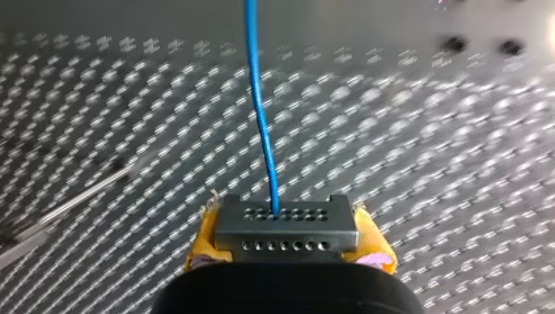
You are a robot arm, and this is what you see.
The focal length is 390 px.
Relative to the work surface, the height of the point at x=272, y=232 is 174 mm.
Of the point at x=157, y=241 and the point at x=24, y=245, the point at x=24, y=245 is higher.
